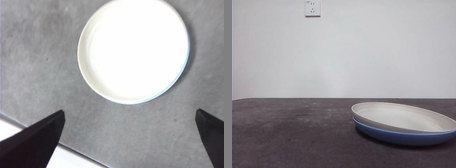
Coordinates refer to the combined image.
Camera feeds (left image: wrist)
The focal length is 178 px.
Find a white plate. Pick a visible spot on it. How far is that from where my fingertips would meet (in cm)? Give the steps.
Where the fingertips would meet: pixel (131, 115), depth ≈ 12.3 cm
White plate: pixel (132, 47), depth ≈ 34.8 cm
Forward = object depth − fingertip depth = 34.8 − 12.3 = 22.5 cm
Right of the fingertips ≈ 0.5 cm
Down from the fingertips ≈ -7.9 cm
Total distance = √(forward² + right² + down²) = √(22.5² + 0.5² + (-7.9)²) = 23.9 cm
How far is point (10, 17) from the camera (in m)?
0.50
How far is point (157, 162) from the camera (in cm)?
27.8
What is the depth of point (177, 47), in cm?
31.0
